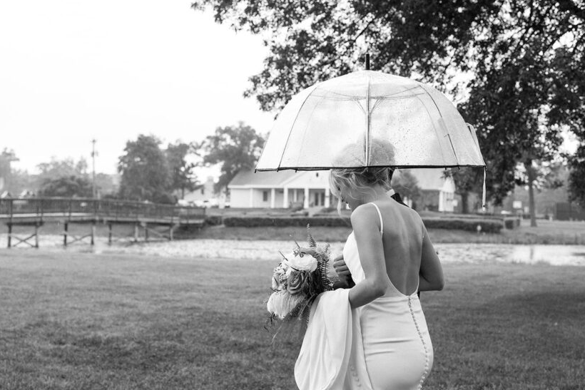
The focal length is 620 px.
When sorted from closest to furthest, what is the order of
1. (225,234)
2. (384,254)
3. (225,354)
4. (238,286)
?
(384,254) < (225,354) < (238,286) < (225,234)

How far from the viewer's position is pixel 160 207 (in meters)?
46.9

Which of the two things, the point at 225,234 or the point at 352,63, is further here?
the point at 225,234

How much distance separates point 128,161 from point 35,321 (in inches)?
2566

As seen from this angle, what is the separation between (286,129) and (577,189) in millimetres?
12856

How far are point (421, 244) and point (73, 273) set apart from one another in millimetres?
12672

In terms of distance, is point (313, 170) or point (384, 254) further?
point (313, 170)

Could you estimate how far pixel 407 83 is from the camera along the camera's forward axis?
11.7ft

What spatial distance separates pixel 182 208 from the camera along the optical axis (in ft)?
165

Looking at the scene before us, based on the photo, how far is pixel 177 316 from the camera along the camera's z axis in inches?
352

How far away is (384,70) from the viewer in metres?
11.3

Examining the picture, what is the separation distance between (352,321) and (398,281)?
29 centimetres

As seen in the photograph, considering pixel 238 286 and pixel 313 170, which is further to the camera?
pixel 238 286

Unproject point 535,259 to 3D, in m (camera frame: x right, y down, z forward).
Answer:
(10.64, 2.84, 26.98)

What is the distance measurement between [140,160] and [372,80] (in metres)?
69.8

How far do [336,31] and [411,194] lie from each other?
4690cm

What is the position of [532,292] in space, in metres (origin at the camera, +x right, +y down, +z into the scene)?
(4.99, 2.03, 12.81)

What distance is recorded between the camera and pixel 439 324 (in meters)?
8.91

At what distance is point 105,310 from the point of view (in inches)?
363

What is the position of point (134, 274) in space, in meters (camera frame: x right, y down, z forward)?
(-3.79, 1.90, 15.10)

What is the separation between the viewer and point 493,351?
7.14 m

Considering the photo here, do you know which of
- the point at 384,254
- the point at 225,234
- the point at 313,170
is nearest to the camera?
the point at 384,254

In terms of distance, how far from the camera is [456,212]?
6915 cm
